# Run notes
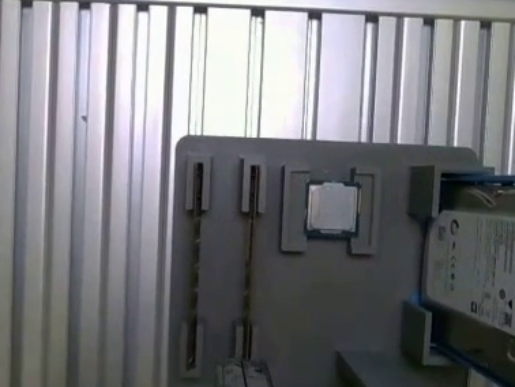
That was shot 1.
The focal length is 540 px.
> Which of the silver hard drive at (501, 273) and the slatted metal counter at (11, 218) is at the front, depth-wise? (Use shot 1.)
silver hard drive
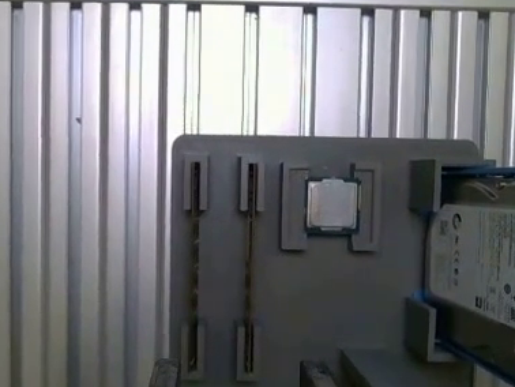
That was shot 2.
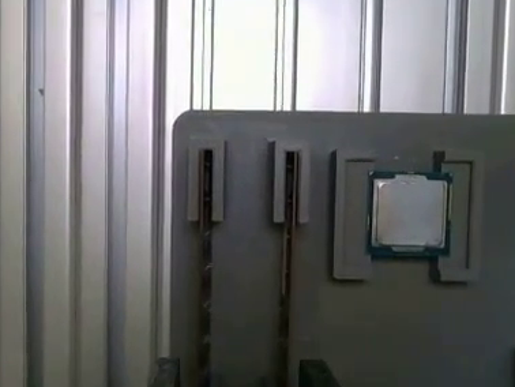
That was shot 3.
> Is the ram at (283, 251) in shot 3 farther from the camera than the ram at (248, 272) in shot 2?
No
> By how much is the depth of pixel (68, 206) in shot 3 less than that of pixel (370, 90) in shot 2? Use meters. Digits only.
0.129
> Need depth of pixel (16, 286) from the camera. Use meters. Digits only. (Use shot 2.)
0.352
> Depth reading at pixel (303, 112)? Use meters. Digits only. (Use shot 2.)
0.371
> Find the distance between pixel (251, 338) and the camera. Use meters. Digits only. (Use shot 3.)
0.250
